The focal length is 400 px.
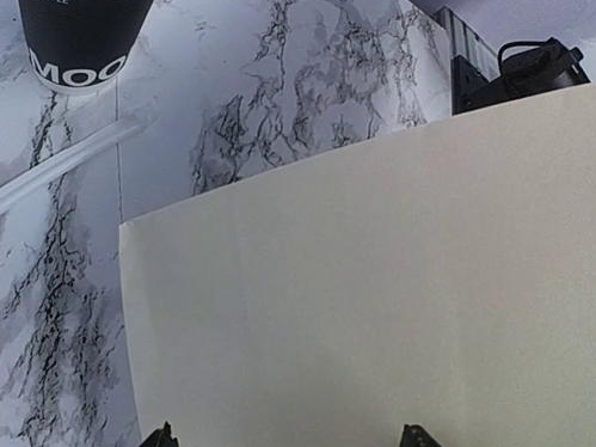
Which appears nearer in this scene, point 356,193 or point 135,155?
point 356,193

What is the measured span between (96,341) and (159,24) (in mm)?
219

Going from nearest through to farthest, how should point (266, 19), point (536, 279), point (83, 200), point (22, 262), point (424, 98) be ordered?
point (536, 279) < point (22, 262) < point (83, 200) < point (266, 19) < point (424, 98)

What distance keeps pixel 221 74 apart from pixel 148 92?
5.7cm

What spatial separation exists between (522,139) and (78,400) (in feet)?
0.701

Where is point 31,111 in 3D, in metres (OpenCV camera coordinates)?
(-0.156, -0.067, 0.196)

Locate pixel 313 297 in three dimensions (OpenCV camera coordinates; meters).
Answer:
(0.005, 0.021, 0.116)

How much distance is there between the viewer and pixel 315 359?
0.369 ft

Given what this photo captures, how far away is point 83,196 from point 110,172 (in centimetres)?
2.2

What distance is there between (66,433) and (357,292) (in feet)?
0.539

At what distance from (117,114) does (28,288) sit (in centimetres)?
11.6

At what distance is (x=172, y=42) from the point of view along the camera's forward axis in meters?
0.259

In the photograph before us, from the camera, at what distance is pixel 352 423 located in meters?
0.103

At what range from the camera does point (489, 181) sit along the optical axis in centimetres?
9.4

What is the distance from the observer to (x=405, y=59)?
0.400 metres

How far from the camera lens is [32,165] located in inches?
7.43

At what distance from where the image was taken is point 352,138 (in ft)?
1.044

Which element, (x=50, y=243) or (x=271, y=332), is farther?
(x=50, y=243)

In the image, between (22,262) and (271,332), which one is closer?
(271,332)

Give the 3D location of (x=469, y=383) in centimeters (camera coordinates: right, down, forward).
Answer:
(4.3, 3.9, 8.9)

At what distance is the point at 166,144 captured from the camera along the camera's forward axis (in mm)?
235

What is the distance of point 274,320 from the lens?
12.2cm

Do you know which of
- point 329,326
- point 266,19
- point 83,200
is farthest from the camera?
point 266,19
